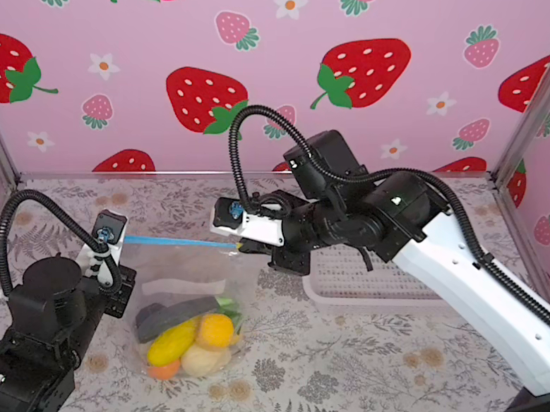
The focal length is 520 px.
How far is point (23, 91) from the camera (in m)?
1.090
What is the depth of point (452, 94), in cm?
111.2
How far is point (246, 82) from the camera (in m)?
1.088
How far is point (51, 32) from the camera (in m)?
0.983
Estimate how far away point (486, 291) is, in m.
0.470
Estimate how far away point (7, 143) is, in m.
1.197
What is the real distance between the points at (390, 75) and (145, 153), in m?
0.576
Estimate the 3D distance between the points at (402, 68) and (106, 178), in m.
0.711
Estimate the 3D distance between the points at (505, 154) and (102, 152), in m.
0.958
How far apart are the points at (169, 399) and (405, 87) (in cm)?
79.1
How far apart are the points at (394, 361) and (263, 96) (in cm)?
60.1
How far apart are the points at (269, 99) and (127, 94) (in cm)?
30.8
